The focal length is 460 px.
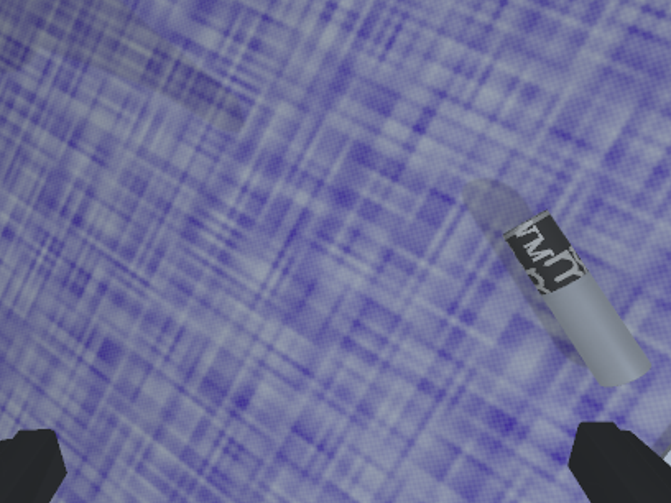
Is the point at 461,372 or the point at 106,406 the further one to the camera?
the point at 106,406

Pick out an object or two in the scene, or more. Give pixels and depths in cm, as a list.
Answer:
- battery [578,301]: 16.4 cm

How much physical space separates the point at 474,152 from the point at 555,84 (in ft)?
0.13

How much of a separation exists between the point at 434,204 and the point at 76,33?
0.20 meters

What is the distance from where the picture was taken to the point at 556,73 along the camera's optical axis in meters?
0.18

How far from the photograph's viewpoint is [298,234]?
20.7 cm

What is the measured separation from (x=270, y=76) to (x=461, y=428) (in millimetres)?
175

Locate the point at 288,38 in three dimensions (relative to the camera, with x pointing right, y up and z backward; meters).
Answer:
(-0.022, 0.097, -0.210)

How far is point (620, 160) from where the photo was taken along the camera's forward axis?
7.01 inches

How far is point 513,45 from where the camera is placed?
0.19 metres

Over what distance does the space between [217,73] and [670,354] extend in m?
0.22

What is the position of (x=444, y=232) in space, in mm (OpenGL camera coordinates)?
(45, 8, -192)

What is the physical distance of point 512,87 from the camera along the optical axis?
0.19m

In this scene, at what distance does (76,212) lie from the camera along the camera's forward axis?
235 millimetres

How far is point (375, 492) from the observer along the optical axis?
0.645ft

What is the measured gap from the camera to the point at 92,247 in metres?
0.23
